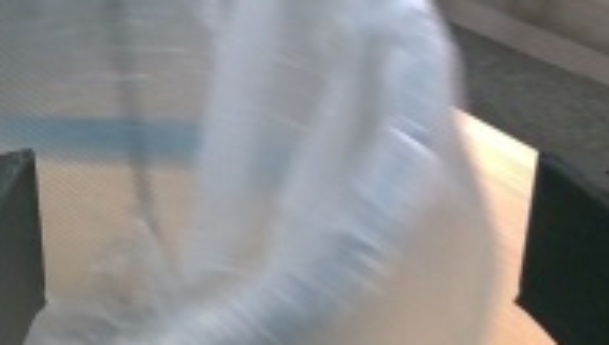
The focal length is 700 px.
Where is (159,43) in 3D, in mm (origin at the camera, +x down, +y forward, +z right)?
(-52, 273, -58)

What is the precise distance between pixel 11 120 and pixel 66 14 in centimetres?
5.3

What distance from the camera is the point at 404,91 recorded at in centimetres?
14.8

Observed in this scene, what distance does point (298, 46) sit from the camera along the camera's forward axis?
0.718ft

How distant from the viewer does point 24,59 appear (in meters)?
0.276

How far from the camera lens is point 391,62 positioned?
0.520 ft

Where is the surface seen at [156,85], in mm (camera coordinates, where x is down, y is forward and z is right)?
(-36, 285, -62)

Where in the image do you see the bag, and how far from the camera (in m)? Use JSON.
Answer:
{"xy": [72, 130], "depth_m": 0.296}

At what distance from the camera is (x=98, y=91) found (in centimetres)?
28.9

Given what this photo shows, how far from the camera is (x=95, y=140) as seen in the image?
0.301 metres

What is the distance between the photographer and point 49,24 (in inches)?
10.66

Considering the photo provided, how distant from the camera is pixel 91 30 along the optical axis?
27.4 centimetres
